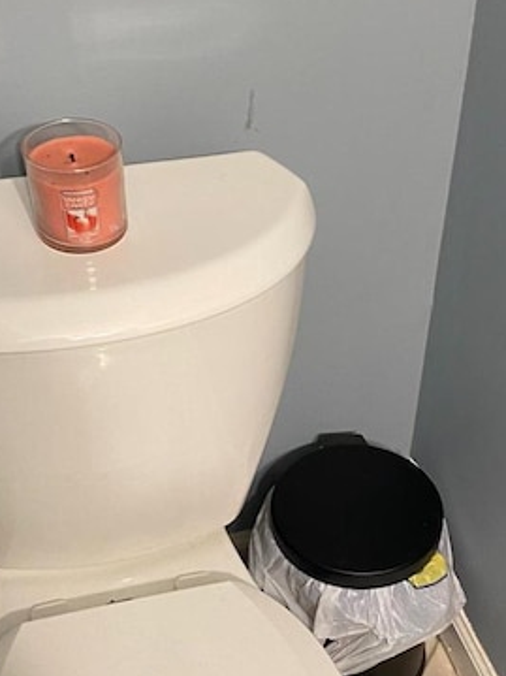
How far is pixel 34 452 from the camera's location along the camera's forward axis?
1075mm

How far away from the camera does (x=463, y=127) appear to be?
1.29 meters

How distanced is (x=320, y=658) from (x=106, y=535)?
0.25 meters

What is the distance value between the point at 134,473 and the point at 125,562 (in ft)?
0.44

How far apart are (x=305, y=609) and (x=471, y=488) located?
10.2 inches

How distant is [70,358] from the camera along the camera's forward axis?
3.32ft

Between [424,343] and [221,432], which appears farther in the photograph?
[424,343]

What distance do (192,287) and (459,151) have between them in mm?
431

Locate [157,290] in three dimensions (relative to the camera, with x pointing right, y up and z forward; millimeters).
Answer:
(-84, 41, 1016)

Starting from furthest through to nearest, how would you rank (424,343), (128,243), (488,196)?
(424,343), (488,196), (128,243)

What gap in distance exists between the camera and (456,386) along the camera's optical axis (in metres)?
1.42

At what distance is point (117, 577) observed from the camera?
1189mm

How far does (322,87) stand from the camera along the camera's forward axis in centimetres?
121

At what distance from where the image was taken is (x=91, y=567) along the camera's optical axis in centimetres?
120

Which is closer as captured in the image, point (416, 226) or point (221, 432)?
point (221, 432)

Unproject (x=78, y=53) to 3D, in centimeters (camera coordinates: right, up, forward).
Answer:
(-17, 27, 112)

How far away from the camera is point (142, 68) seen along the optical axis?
3.74 feet

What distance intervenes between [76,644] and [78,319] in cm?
32

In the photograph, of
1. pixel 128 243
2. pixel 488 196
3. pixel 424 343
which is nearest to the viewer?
pixel 128 243

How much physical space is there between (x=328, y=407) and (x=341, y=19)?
1.72 feet

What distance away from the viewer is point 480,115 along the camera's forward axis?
4.08ft

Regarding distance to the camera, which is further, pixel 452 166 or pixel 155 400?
pixel 452 166

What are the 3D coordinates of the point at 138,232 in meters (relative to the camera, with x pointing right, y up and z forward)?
(-0.11, 0.10, 1.08)
